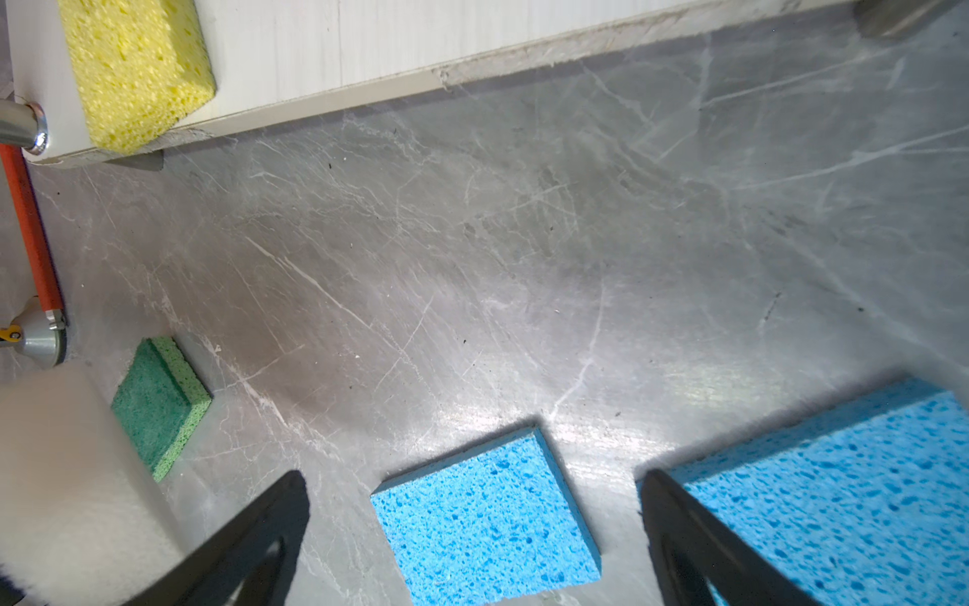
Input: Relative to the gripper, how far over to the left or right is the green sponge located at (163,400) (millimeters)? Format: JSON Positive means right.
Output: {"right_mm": -257}
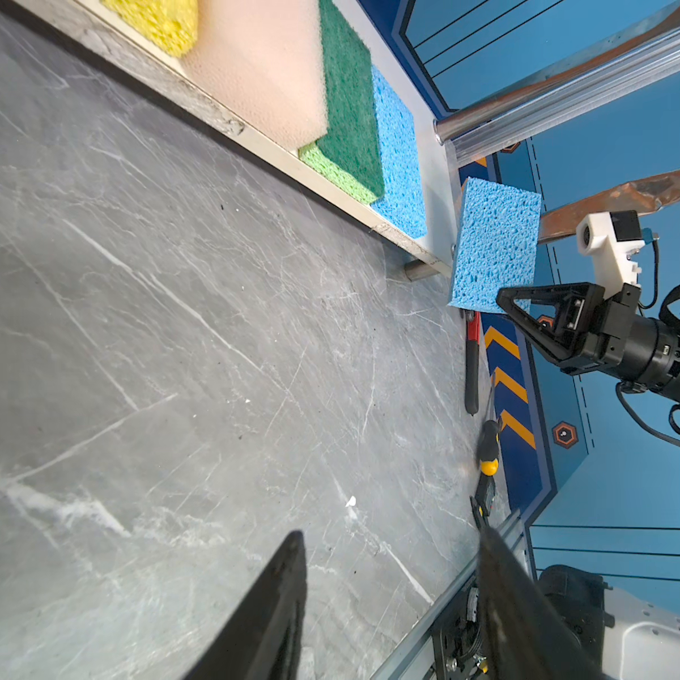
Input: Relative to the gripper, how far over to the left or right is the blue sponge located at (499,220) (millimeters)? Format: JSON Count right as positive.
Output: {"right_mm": 107}
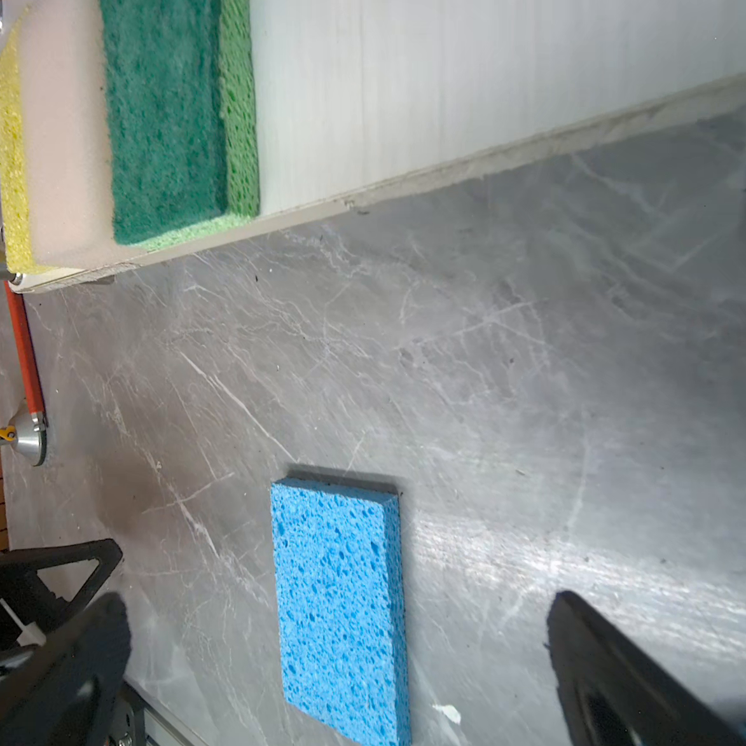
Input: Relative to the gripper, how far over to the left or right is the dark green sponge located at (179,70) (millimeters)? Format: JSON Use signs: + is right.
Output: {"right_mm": -60}
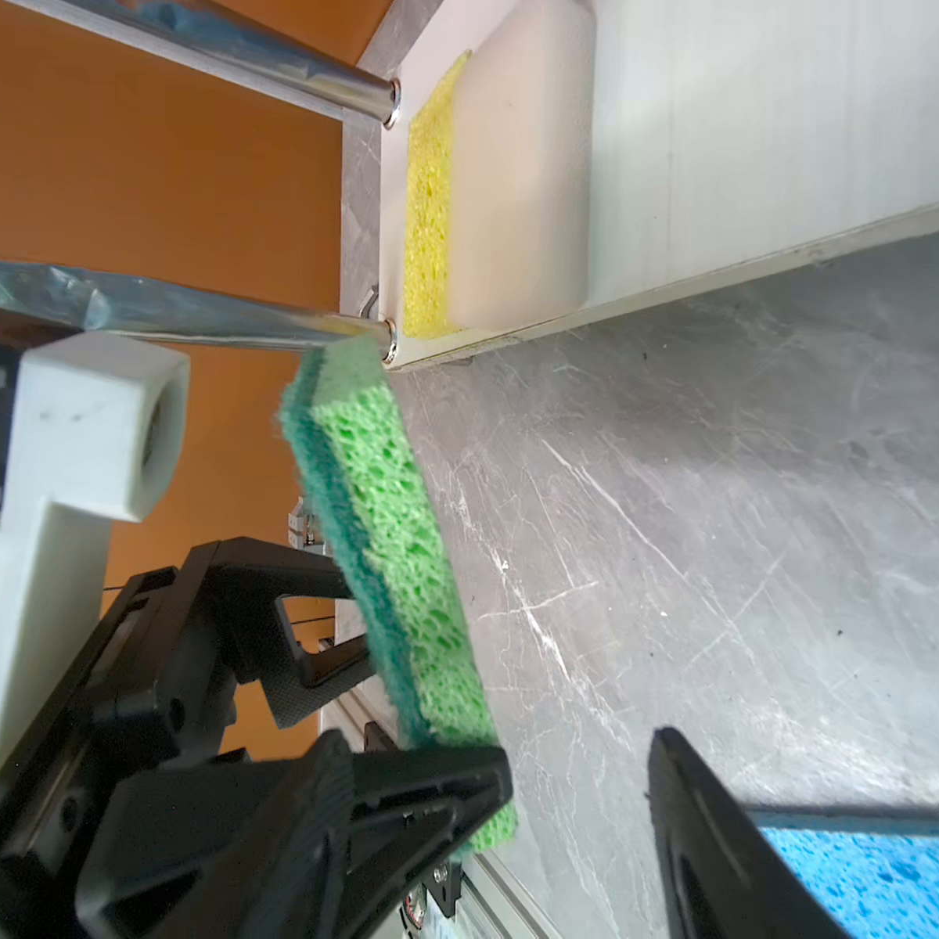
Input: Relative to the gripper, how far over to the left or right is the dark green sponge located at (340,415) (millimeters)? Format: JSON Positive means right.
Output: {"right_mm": -29}
